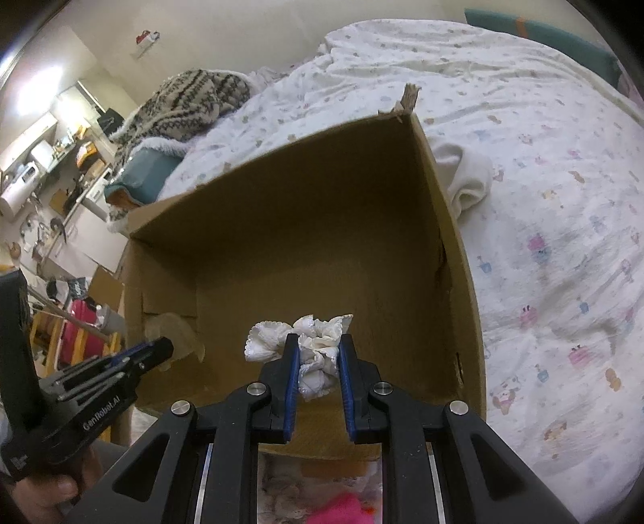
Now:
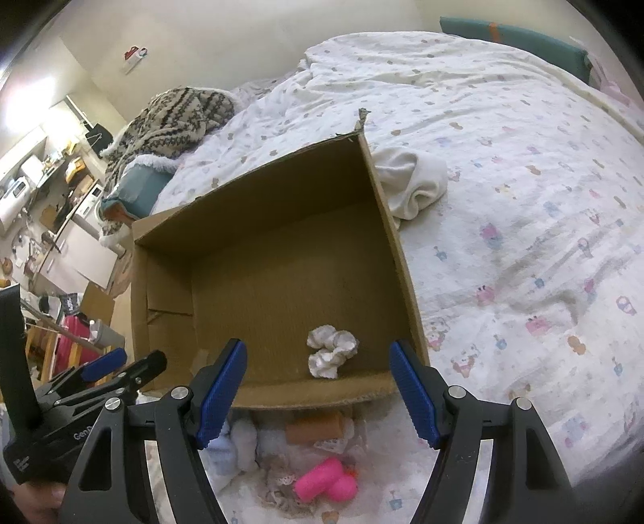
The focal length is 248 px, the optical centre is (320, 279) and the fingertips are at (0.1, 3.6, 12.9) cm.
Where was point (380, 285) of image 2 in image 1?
[418, 301]
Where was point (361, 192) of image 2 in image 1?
[399, 186]
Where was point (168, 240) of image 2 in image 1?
[169, 232]
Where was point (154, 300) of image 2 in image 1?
[151, 301]
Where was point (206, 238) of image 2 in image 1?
[213, 231]
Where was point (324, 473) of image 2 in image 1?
[341, 513]
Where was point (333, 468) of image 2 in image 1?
[351, 509]
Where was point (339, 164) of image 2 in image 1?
[377, 149]
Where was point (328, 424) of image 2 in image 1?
[350, 463]
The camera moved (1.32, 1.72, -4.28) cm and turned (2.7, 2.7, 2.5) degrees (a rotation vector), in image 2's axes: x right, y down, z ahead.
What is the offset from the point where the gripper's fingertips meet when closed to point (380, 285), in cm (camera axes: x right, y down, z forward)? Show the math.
Same point in image 1: (418, 301)
Lens distortion: too large to triangulate
Estimated depth ≈ 23.6 cm
Right of the camera ≈ 5.9 cm
Down from the camera ≈ 0.6 cm
From the fingertips = (right, down, depth) - fingertips = (5.9, 0.6, 23.6) - (0.1, 3.6, 12.9) = (5.8, -3.0, 10.7) cm
If I closed now, would that point be between the fingertips? no
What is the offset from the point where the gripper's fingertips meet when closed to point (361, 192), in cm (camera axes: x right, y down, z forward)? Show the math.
Same point in image 1: (399, 186)
Lens distortion: too large to triangulate
Estimated depth ≈ 23.9 cm
Right of the camera ≈ 4.2 cm
Down from the camera ≈ -8.9 cm
From the fingertips = (right, down, depth) - fingertips = (4.2, -8.9, 23.9) - (0.1, 3.6, 12.9) = (4.1, -12.5, 11.0) cm
If I closed now, would that point be between the fingertips? no
